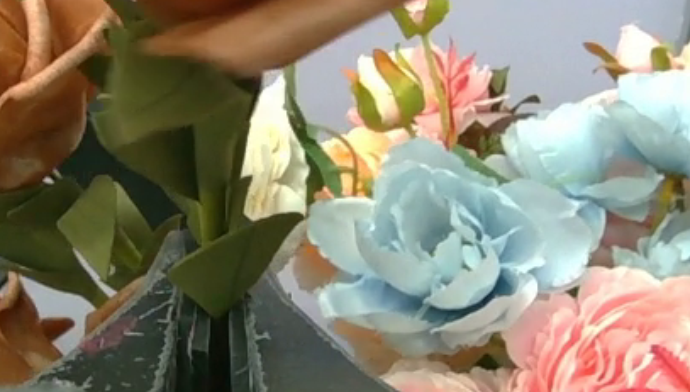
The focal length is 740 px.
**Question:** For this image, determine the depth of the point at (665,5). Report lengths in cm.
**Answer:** 75.9 cm

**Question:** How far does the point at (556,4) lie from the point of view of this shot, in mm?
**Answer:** 718 mm

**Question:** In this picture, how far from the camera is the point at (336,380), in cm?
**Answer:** 8.0 cm

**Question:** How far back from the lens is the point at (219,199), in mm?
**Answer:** 108 mm

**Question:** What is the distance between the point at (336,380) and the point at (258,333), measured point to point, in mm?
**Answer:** 17 mm

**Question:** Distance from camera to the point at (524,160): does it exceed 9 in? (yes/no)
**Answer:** yes

